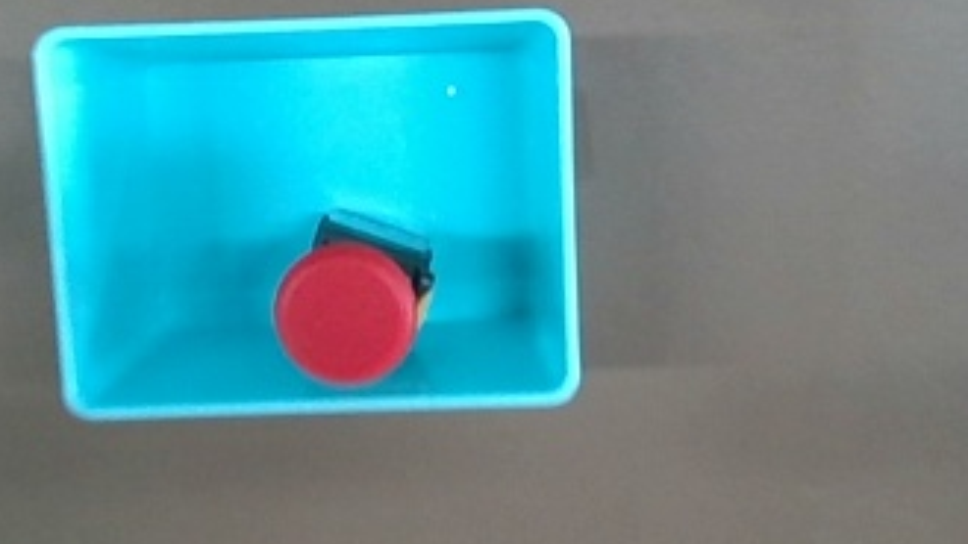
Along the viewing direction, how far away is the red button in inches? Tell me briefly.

Looks like 12 inches.

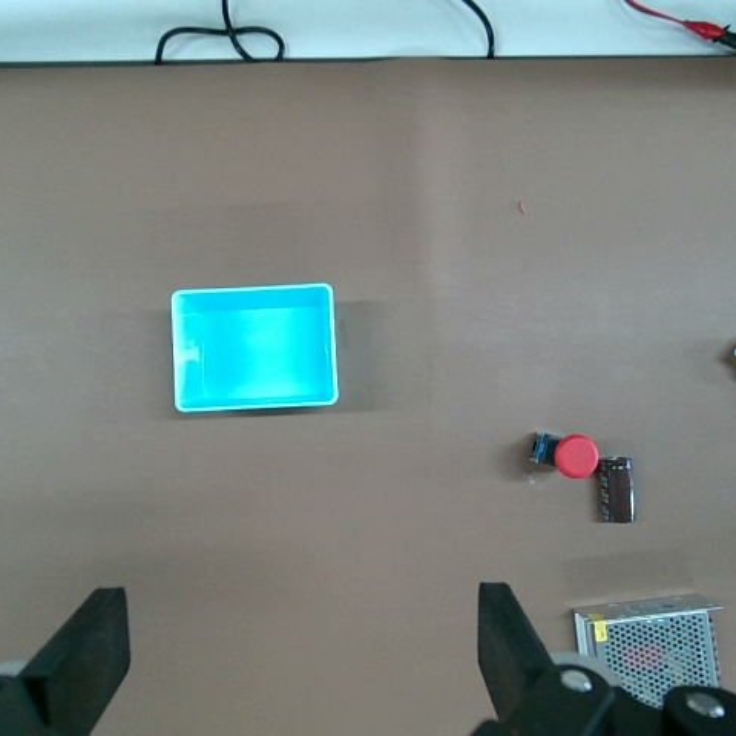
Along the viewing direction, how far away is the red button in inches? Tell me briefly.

Looks like 20 inches.

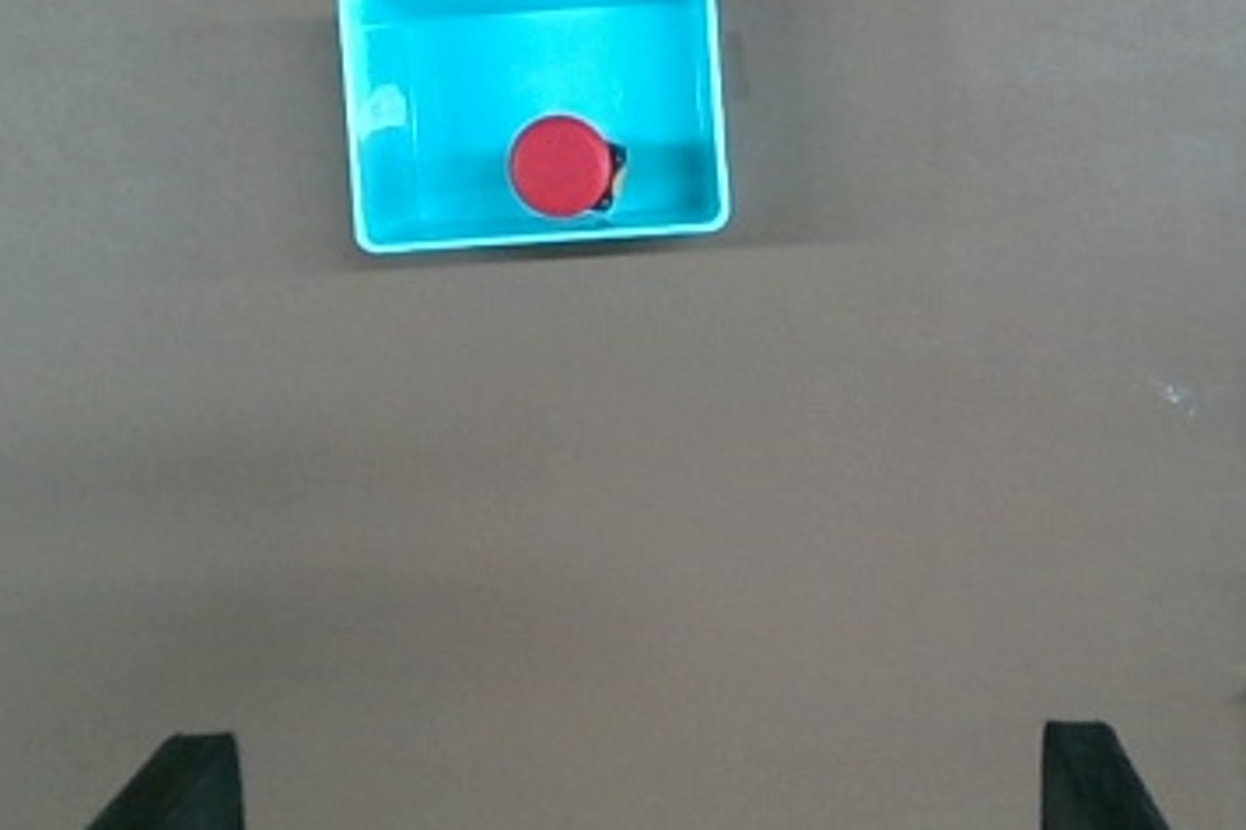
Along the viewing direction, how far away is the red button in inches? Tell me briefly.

Looks like 20 inches.

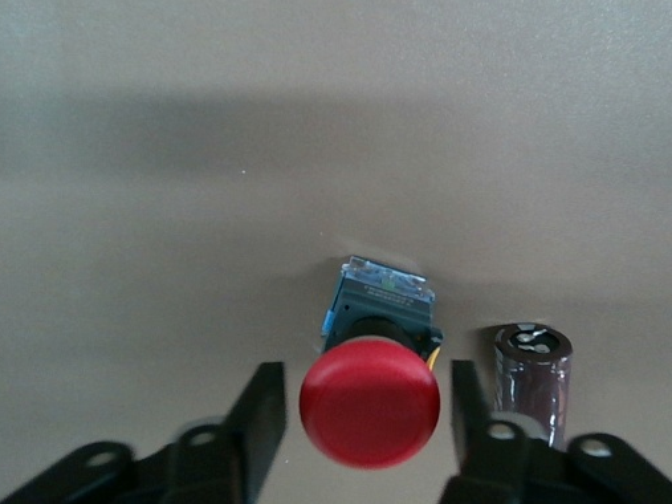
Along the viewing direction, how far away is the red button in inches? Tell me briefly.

Looks like 5 inches.

